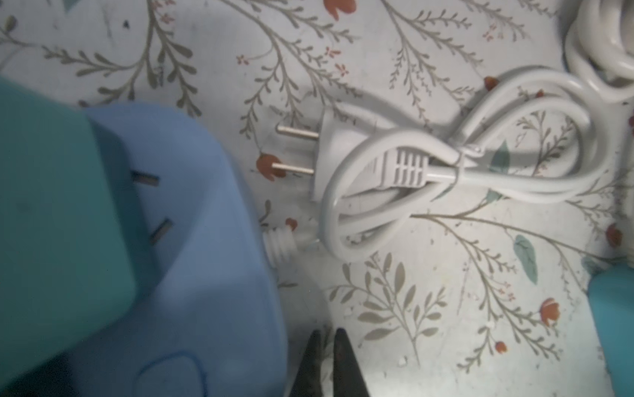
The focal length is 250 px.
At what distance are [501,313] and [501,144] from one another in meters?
0.074

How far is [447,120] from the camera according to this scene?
113mm

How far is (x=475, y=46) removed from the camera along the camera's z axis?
0.118 metres

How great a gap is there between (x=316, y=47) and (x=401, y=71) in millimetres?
39

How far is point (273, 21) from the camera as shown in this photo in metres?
0.105

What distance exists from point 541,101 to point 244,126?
0.456ft

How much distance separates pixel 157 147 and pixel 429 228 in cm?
10.4

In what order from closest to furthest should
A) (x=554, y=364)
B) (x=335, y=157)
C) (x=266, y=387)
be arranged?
1. (x=266, y=387)
2. (x=335, y=157)
3. (x=554, y=364)

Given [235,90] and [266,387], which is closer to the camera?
[266,387]

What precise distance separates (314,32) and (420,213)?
8.6 cm

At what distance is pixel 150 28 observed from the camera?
0.099 meters

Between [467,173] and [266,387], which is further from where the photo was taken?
[467,173]

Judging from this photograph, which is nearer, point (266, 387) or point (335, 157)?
point (266, 387)

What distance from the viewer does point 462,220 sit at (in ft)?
0.367

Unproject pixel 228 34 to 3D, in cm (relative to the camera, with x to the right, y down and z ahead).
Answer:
(-3.5, -6.1, 10.3)

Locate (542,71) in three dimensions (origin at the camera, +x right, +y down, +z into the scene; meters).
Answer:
(0.110, -0.058, 0.118)

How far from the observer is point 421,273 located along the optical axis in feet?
0.354

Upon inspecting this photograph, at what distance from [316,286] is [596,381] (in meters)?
0.145

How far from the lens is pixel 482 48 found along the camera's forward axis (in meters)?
0.118

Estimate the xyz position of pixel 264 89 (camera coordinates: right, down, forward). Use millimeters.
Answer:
(-21, -41, 103)

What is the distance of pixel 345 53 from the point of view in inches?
4.28

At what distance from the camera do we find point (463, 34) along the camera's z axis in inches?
4.61

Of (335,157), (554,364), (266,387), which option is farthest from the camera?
(554,364)
